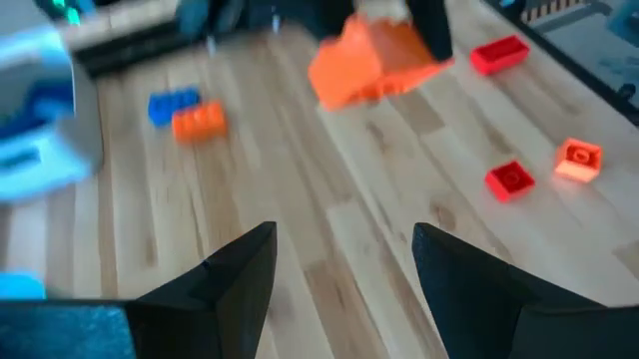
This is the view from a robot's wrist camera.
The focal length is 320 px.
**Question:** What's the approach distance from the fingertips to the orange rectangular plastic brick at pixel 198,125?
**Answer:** In the pointing direction, the distance still to close between the jaws and the orange rectangular plastic brick at pixel 198,125 is 294 mm.

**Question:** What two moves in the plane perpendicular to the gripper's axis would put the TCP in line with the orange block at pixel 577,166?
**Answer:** Aligning the claw with the orange block at pixel 577,166 in the tool frame takes 239 mm to the right and 36 mm down.

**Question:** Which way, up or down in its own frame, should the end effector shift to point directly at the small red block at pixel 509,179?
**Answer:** In gripper coordinates, pointing straight at the small red block at pixel 509,179 requires the gripper to move down.

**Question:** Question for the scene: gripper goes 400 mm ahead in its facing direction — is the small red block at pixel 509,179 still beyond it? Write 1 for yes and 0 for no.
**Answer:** 0

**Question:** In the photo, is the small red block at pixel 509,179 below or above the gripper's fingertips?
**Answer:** The small red block at pixel 509,179 appears above the gripper's fingertips in the photo.

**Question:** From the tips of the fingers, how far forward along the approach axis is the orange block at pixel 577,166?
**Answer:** For the fingertips to be even with the orange block at pixel 577,166, the arm must advance 204 mm.

